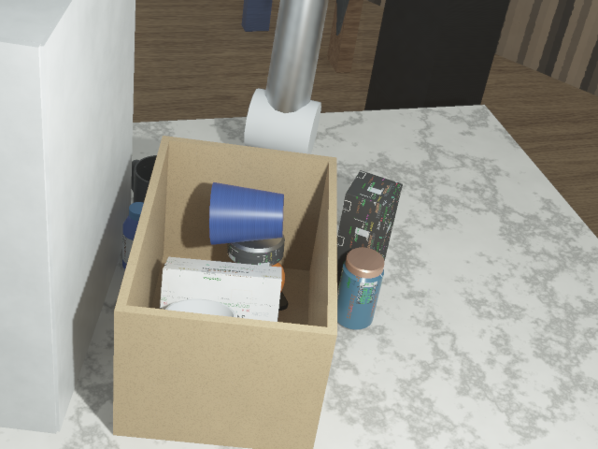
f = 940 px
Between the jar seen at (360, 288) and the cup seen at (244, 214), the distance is 0.20 meters.
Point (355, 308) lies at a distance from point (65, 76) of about 0.60 meters.
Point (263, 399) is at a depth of 1.18 meters.
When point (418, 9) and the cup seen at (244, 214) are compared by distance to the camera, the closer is the cup seen at (244, 214).
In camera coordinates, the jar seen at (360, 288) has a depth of 1.38 meters.
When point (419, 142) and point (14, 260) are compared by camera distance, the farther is point (419, 142).
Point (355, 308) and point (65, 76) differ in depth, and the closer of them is point (65, 76).
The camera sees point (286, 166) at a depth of 1.40 meters.
